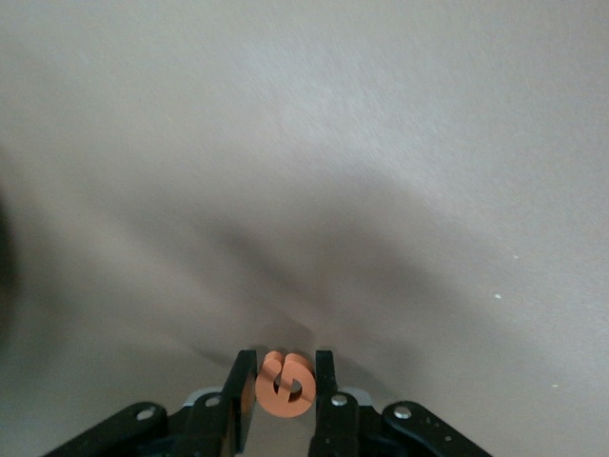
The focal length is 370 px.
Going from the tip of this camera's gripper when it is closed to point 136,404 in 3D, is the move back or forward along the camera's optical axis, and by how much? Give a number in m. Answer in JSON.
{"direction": "back", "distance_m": 0.053}

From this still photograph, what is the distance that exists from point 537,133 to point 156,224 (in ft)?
0.533

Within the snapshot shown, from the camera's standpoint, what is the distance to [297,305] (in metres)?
0.163

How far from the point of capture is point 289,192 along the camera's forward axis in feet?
0.512

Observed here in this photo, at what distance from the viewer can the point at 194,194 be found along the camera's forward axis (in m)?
0.160

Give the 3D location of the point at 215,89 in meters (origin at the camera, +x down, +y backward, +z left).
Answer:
(-0.059, -0.152, 0.038)

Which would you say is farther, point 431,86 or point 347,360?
point 347,360

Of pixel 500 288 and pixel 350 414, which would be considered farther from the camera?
pixel 500 288

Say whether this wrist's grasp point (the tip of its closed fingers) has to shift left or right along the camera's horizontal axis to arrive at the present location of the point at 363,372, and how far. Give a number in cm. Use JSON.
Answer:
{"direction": "right", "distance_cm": 3.5}

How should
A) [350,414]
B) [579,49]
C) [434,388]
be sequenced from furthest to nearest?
[434,388] → [579,49] → [350,414]

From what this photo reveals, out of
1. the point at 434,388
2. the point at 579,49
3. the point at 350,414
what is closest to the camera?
the point at 350,414

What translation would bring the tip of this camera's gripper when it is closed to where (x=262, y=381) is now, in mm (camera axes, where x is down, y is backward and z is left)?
(-1, 13, 8)

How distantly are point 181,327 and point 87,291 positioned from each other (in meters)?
0.048

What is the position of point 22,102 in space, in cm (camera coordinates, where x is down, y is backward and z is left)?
(-5.7, -16.0, 12.5)

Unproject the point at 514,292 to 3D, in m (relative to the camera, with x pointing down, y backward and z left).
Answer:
(0.025, -0.154, -0.087)

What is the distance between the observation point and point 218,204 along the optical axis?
15.9cm

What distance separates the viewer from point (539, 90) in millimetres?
142

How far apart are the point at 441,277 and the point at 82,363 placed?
0.173 metres

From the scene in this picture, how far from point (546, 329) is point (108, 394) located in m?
0.203

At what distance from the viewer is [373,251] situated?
0.157 meters

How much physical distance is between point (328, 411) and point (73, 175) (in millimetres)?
146

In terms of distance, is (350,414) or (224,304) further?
(224,304)

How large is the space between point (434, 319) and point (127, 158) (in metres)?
0.150

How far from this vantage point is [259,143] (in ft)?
0.505

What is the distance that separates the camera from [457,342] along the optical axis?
0.160m

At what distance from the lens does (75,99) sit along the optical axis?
15.8 cm

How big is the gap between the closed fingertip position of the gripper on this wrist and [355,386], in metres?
0.033
